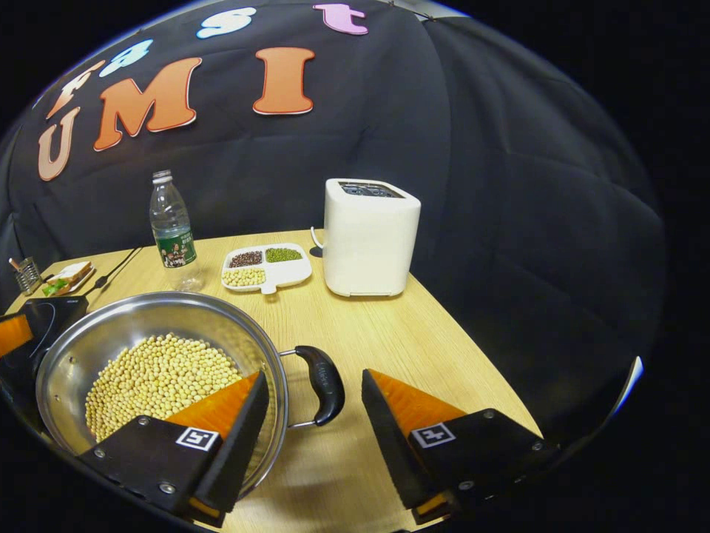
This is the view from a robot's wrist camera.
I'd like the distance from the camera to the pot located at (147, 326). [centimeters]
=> 19.4
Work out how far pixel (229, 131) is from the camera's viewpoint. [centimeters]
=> 47.7
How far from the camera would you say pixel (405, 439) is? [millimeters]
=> 70
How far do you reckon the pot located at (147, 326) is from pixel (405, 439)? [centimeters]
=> 29.8
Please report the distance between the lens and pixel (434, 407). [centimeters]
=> 9.4
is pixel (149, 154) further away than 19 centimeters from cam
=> Yep.
